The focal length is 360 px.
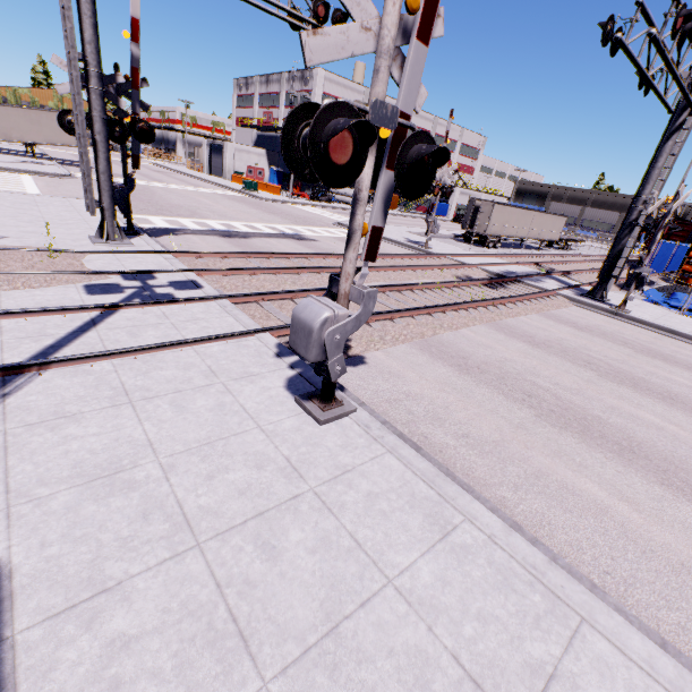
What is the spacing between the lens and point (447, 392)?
7162mm

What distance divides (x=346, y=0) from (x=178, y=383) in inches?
198

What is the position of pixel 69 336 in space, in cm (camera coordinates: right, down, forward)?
(-468, -15, 622)

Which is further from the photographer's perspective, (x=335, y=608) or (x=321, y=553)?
(x=321, y=553)

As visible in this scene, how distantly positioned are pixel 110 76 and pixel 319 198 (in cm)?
3597

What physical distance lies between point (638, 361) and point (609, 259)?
8.13m

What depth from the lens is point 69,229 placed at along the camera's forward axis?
12.7m

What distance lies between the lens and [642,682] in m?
2.85

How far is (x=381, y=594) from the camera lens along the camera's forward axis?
3.16 m

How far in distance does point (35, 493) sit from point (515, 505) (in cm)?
538

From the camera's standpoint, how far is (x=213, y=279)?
10.7 m

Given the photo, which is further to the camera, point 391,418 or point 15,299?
point 15,299

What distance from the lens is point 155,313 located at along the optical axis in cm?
765

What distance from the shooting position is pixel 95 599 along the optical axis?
279 centimetres

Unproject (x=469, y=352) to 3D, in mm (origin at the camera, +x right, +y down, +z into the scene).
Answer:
(3163, 173, 9219)

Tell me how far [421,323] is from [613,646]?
26.2ft

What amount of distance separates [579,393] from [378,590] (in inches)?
279

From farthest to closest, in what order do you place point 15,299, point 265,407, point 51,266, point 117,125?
point 117,125 → point 51,266 → point 15,299 → point 265,407

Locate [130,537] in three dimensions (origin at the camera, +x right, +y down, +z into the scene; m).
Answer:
(-1.92, 1.71, 3.27)

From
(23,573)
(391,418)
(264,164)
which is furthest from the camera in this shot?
(264,164)

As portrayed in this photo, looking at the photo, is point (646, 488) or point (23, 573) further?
point (646, 488)

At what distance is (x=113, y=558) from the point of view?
121 inches

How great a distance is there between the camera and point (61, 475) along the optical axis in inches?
147
